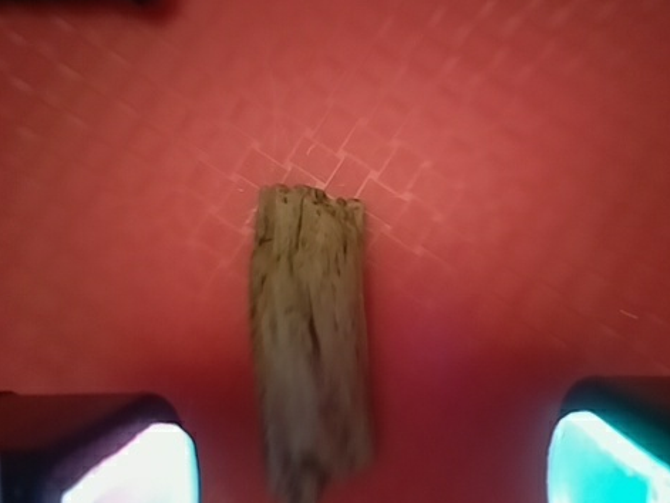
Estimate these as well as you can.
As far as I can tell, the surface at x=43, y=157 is 9.8 cm from the camera.
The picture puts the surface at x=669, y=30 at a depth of 9.9 cm.
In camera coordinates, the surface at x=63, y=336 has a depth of 9.9 cm.
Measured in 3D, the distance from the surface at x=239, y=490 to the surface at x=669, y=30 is 14.1 cm.
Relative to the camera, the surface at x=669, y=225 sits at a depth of 9.8 cm.
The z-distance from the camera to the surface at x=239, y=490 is 9.9 cm.
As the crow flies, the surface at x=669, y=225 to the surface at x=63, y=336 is 13.4 cm.
